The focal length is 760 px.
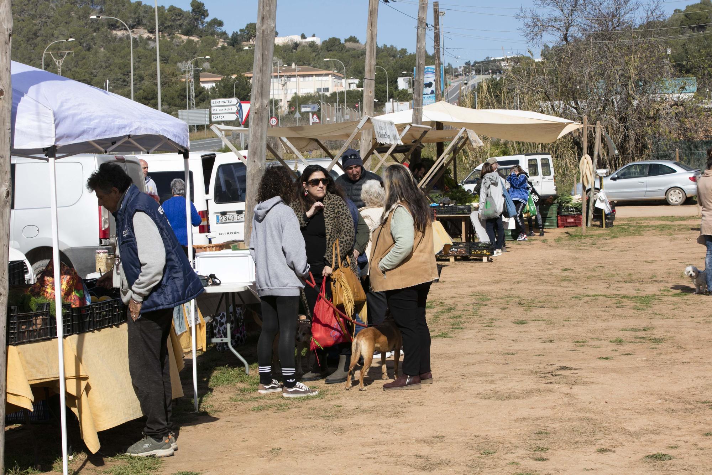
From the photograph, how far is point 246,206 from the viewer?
902 cm

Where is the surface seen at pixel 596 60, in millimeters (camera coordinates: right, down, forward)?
(10873, -8012, 34531)

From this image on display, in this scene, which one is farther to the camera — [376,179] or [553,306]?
[553,306]

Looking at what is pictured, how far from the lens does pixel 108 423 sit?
4.89m

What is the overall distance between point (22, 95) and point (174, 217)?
491 centimetres

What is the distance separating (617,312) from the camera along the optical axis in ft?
32.4

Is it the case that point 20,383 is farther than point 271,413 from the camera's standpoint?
No

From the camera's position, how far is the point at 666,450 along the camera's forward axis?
4727 millimetres

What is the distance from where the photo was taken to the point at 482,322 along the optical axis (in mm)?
9609

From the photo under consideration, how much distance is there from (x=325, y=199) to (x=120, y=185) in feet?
7.11

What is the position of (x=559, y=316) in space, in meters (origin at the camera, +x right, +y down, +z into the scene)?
(2.61, 1.02, 9.78)

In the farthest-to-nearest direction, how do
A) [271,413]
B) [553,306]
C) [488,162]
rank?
1. [488,162]
2. [553,306]
3. [271,413]

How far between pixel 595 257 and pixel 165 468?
1229cm

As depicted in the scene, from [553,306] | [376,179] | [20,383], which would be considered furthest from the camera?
[553,306]

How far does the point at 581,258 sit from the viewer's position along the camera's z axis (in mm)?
15336

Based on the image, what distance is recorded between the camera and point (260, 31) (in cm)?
888

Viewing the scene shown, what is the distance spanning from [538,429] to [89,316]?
3102mm

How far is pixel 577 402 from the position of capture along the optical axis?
5875mm

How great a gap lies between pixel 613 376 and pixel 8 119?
5.17m

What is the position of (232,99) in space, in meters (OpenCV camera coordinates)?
(-4.20, -4.68, 25.86)

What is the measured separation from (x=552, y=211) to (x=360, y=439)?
16821mm

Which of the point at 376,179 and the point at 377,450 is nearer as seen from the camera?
the point at 377,450

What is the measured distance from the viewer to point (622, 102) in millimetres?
33750
